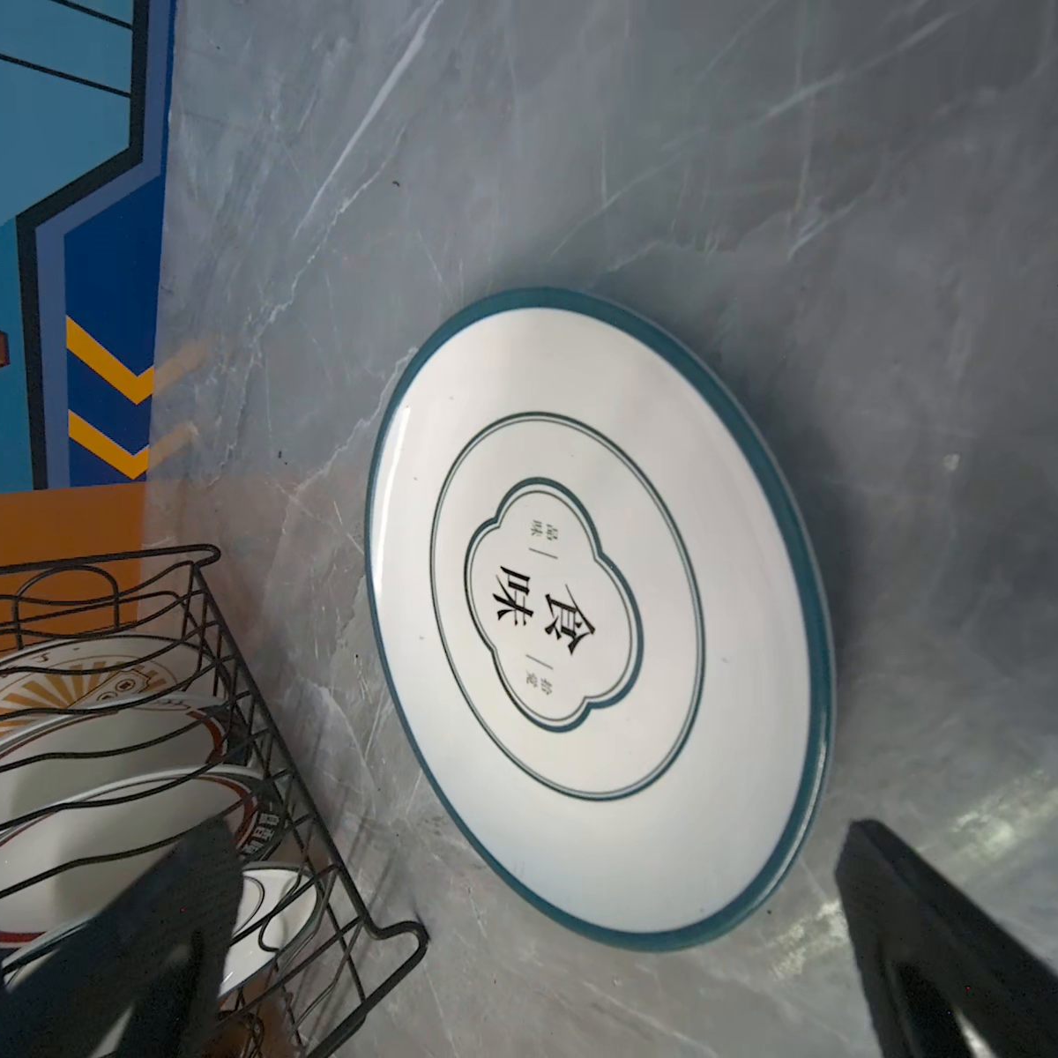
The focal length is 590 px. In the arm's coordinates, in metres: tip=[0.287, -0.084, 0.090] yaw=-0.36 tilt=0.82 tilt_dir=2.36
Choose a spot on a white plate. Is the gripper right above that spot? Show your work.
White plate: pixel (599, 607)
Spot straight below the gripper: (738, 702)
Gap right in the image ~ -0.047 m
Gap up in the image ~ 0.011 m
Image right, in the arm's axes = (cos(yaw), sin(yaw)) = (cos(-0.36), sin(-0.36)) = (0.936, -0.352)
Image up, in the arm's axes = (-sin(yaw), cos(yaw)) = (0.352, 0.936)
Move = gap right * image right + gap up * image up = -0.047 * (0.936, -0.352) + 0.011 * (0.352, 0.936) = (-0.040, 0.027) m
New position = tip + move = (0.287, -0.084) + (-0.040, 0.027) = (0.247, -0.057) m
Distance to move = sqrt((-0.040)**2 + 0.027**2) = 0.048 m
Lined up (within 0.02 m)? 0.048 >= 0.02, so no
